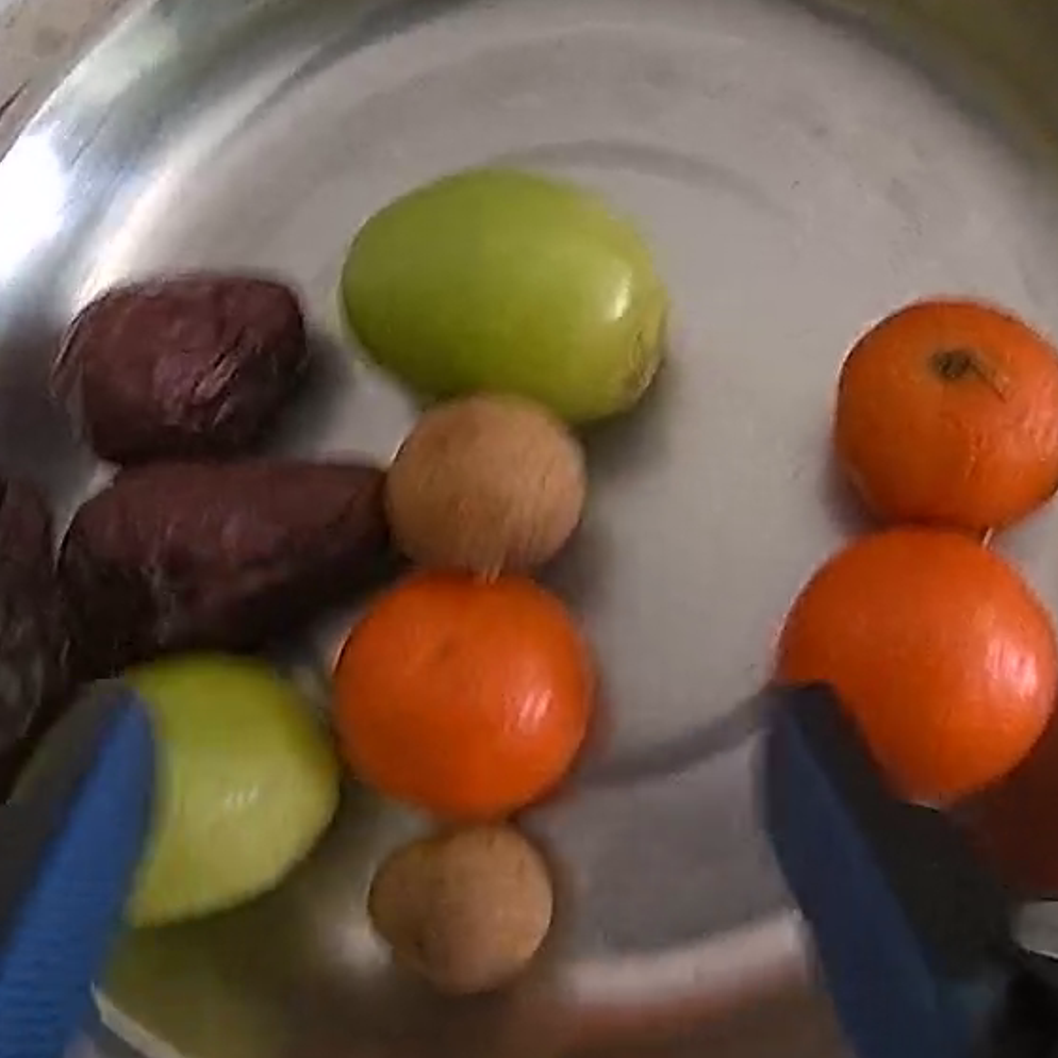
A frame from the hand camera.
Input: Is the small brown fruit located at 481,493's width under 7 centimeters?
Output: Yep
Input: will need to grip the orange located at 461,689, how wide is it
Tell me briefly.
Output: roughly 4 centimeters
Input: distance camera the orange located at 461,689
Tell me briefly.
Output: Approximately 15 centimeters.
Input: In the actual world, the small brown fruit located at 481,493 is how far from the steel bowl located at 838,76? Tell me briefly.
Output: Around 11 centimeters.
